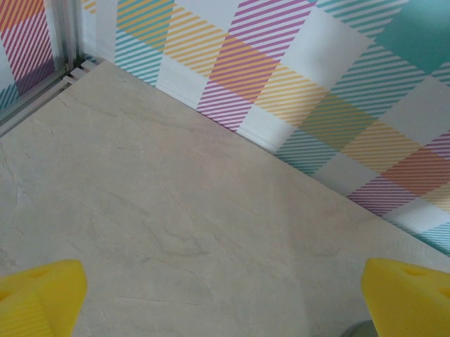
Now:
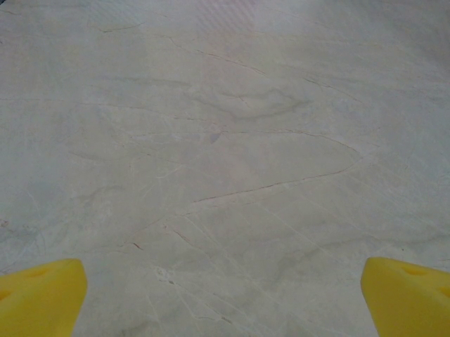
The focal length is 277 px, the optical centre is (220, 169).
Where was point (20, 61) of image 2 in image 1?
[59, 155]
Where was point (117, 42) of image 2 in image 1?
[121, 160]
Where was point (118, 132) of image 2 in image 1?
[97, 236]
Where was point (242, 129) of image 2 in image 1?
[162, 259]
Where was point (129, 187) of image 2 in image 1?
[90, 275]
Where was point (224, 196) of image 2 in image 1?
[134, 299]
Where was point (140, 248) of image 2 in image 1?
[82, 313]
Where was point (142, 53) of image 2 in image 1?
[133, 177]
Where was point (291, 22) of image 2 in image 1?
[232, 185]
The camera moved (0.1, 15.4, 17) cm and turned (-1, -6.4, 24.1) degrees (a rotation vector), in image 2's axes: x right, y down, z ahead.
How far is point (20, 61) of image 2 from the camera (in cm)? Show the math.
Match in image 1: (59, 155)
Lens distortion: small
With the camera's turn undone = (59, 155) rotated by (1, 6.4, -24.1) degrees = (104, 208)
Parallax in y = 208 − 61 = 147 px
Pixels from centre = 208 − 169 = 39 px
Depth = (focal length × move down − pixels from centre × move ahead) ÷ parallax = (277 × 15.4 − 39 × 17) ÷ 147 = (4265.8 − 663) ÷ 147 = 3602.8 ÷ 147 = 24.5 cm
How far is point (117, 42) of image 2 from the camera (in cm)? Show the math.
Match in image 1: (121, 160)
Lens distortion: small
With the camera's turn undone = (121, 160) rotated by (1, 6.4, -24.1) degrees = (158, 189)
Parallax in y = 189 − 42 = 147 px
Pixels from centre = 189 − 169 = 20 px
Depth = (focal length × move down − pixels from centre × move ahead) ÷ parallax = (277 × 15.4 − 20 × 17) ÷ 147 = (4265.8 − 340) ÷ 147 = 3925.8 ÷ 147 = 26.7 cm
